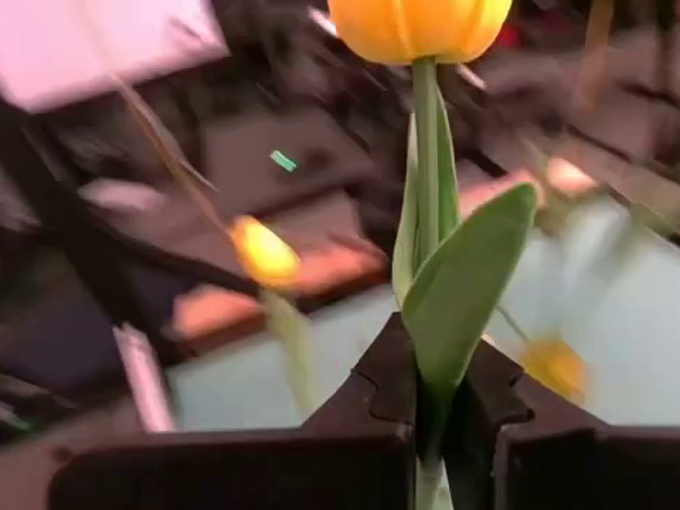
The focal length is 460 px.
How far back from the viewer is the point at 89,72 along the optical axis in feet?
9.083

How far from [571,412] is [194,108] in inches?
133.37

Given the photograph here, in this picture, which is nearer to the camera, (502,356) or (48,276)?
(502,356)

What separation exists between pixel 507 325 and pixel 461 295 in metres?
0.542

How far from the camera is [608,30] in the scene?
3344 millimetres

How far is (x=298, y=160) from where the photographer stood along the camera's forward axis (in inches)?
41.04

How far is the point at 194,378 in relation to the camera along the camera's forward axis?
64.8 centimetres

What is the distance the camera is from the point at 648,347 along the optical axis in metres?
0.493

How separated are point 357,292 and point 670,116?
2894 millimetres

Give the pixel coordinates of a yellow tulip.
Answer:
[421,26]

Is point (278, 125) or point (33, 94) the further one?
point (33, 94)

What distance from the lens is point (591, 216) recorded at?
2.310 ft

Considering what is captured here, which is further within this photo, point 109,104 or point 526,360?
point 109,104

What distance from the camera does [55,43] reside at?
264.9 centimetres

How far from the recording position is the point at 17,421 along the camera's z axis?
66.2 cm

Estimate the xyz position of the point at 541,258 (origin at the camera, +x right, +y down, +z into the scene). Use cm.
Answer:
(30.0, 0.5, 65.6)

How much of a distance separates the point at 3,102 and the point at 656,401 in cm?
71.3

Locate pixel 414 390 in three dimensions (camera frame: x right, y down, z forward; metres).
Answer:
(0.011, 0.020, 0.069)
